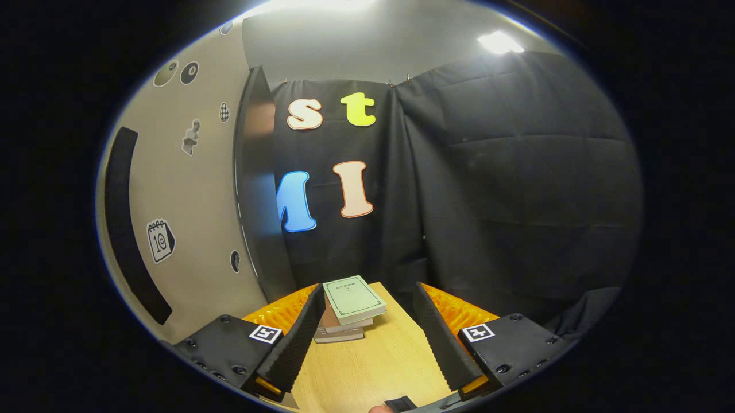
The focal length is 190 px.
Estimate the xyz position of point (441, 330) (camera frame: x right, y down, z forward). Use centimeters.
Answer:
(4.0, 7.5, 7.5)

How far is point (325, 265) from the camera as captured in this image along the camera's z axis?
0.803m

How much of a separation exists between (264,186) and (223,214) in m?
0.227

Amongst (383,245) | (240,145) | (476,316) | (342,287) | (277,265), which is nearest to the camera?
(476,316)

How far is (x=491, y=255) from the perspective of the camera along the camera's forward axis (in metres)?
0.584

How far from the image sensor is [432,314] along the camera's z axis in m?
0.095

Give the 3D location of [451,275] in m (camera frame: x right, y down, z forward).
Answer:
(0.364, 0.323, 0.707)

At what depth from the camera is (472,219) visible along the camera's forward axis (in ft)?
2.130

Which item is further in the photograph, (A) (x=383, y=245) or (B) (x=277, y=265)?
(A) (x=383, y=245)

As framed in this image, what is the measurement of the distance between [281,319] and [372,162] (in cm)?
85.4

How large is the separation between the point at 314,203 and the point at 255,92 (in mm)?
577

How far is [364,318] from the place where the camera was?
476mm

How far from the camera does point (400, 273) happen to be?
877mm

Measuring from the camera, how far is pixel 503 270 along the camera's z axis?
0.540m

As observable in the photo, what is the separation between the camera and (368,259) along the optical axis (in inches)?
33.88

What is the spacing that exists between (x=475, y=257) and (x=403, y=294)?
1.482ft

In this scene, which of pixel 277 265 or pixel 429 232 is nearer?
pixel 277 265
